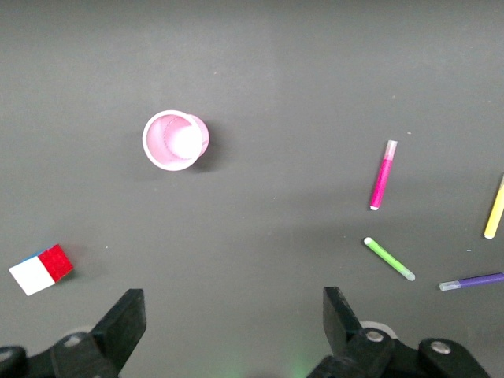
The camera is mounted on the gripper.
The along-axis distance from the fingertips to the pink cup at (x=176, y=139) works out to 40 cm.
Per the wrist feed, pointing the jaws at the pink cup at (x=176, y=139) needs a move up.
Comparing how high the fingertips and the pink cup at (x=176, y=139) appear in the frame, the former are lower.
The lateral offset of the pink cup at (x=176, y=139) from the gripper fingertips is 13 cm to the left.
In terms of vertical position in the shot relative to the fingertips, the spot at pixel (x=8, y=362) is further down.
